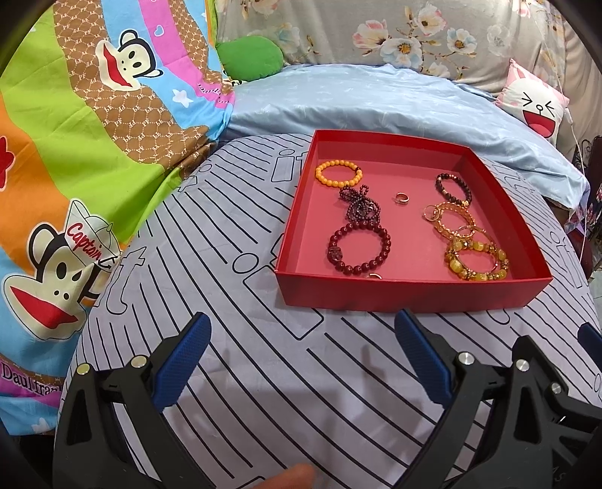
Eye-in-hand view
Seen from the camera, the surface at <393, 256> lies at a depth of 205 mm.
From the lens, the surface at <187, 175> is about 398 mm away.
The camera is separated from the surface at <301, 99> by 482 mm.
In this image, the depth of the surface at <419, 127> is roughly 401 mm.
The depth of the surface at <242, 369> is 151 mm.
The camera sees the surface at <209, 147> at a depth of 447 mm.
